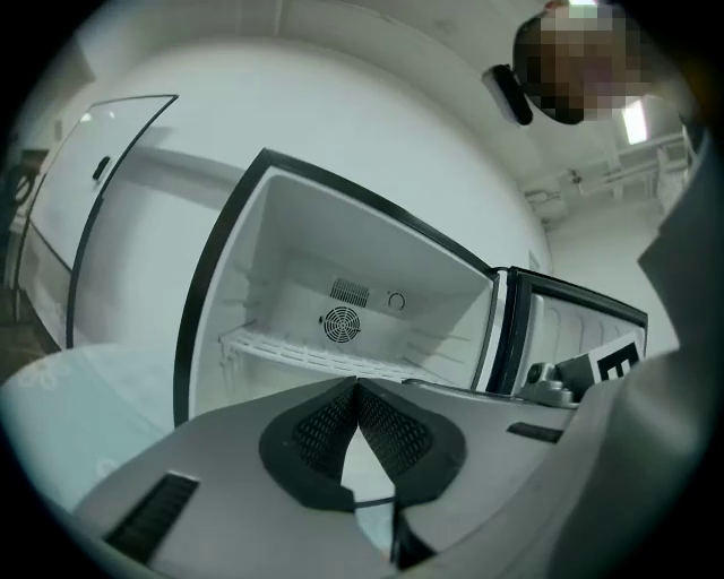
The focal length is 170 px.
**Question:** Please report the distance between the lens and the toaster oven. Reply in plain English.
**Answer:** I don't see the toaster oven anywhere in the frame.

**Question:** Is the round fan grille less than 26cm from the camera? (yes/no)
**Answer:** No

